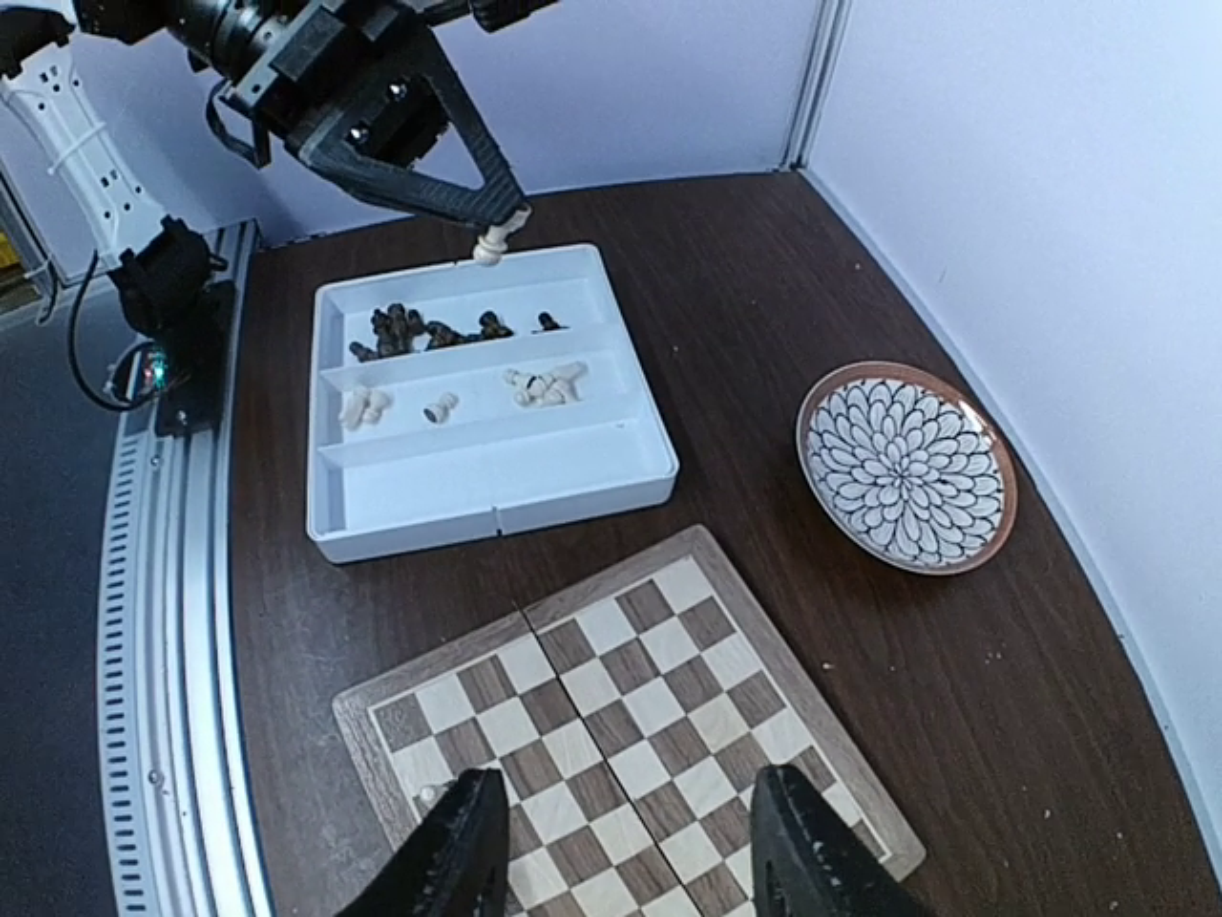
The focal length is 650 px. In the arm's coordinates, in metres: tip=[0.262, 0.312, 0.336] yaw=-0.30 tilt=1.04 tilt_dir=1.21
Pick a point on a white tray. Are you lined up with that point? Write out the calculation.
White tray: at (396, 486)
Going straight down, the gripper lands at: (582, 843)
Offset right in the image ~ -0.148 m
Offset up in the image ~ 0.255 m
Image right, in the arm's axes = (cos(yaw), sin(yaw)) = (cos(-0.30), sin(-0.30)) = (0.955, -0.296)
Image up, in the arm's axes = (-sin(yaw), cos(yaw)) = (0.296, 0.955)
Move = offset right * image right + offset up * image up = -0.148 * (0.955, -0.296) + 0.255 * (0.296, 0.955) = (-0.066, 0.287) m
New position = tip + move = (0.262, 0.312) + (-0.066, 0.287) = (0.196, 0.599) m
Length of the move = sqrt((-0.066)**2 + 0.287**2) = 0.294 m
Lined up (within 0.02 m)? 0.294 >= 0.02, so no
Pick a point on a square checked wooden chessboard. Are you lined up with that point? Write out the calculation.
Square checked wooden chessboard: at (631, 717)
Going straight down, the gripper lands at: (582, 843)
Offset right in the image ~ 0.030 m
Offset up in the image ~ 0.080 m
Image right, in the arm's axes = (cos(yaw), sin(yaw)) = (cos(-0.30), sin(-0.30)) = (0.955, -0.296)
Image up, in the arm's axes = (-sin(yaw), cos(yaw)) = (0.296, 0.955)
Move = offset right * image right + offset up * image up = 0.030 * (0.955, -0.296) + 0.080 * (0.296, 0.955) = (0.052, 0.068) m
New position = tip + move = (0.262, 0.312) + (0.052, 0.068) = (0.314, 0.380) m
Length of the move = sqrt(0.052**2 + 0.068**2) = 0.086 m
Lined up (within 0.02 m)? 0.086 >= 0.02, so no
